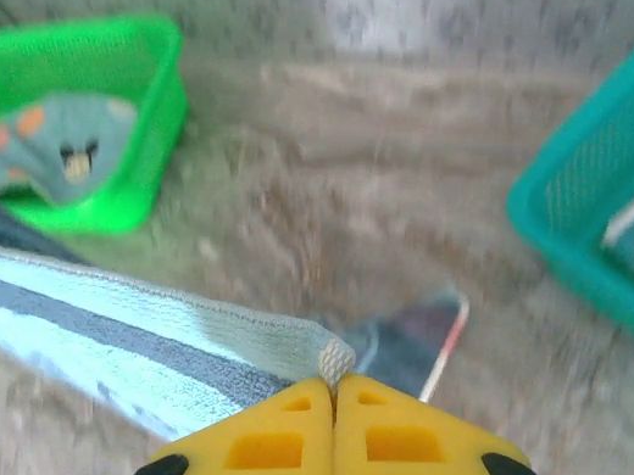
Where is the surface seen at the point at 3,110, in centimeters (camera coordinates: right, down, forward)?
(-43.0, -17.5, 65.1)

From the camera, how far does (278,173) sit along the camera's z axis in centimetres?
50.2

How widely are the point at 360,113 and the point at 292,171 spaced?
99 mm

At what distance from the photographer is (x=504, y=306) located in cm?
38.1

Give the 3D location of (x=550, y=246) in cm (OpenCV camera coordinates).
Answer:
(14.3, 0.6, 28.7)

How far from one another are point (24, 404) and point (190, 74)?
417 millimetres

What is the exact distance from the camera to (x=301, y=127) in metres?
0.526

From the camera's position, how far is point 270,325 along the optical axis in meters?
0.094

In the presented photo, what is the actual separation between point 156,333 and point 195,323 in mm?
10

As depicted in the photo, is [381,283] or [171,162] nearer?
[381,283]

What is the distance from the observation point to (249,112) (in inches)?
21.92

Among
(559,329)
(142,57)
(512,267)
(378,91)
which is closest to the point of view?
(559,329)

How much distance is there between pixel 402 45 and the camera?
54.0 cm

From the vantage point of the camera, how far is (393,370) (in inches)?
14.28

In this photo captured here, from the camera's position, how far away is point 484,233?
0.415m

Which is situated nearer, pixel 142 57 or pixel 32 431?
pixel 32 431

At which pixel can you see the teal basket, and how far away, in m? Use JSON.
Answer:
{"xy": [583, 185], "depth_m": 0.353}

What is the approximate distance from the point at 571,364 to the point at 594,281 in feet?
0.353
